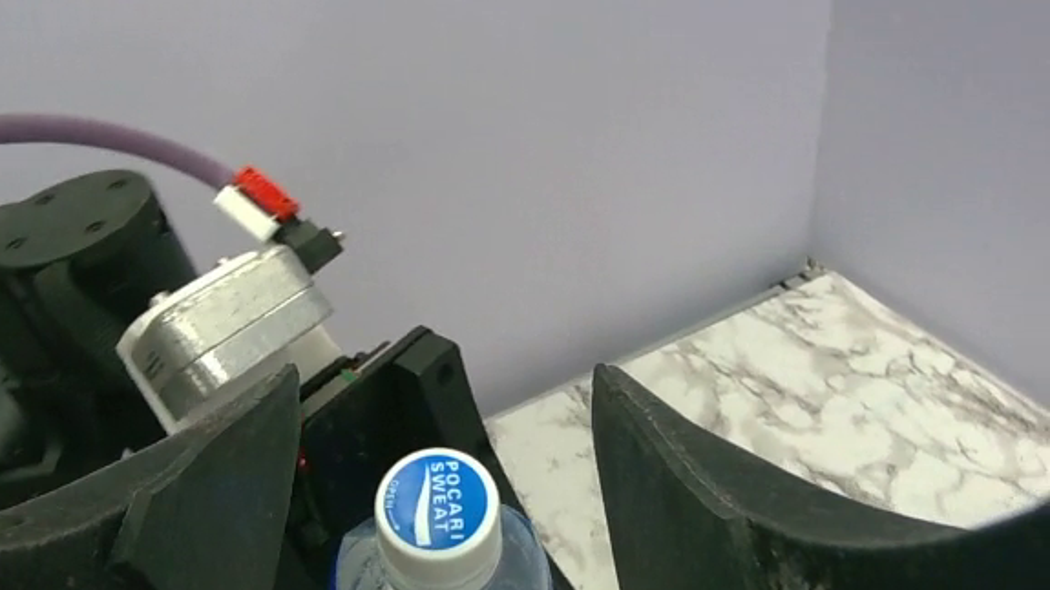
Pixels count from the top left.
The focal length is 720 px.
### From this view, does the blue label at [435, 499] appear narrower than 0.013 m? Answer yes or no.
no

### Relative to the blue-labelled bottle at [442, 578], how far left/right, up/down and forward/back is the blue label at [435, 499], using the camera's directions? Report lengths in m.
left by 0.002 m / up by 0.019 m / forward by 0.001 m

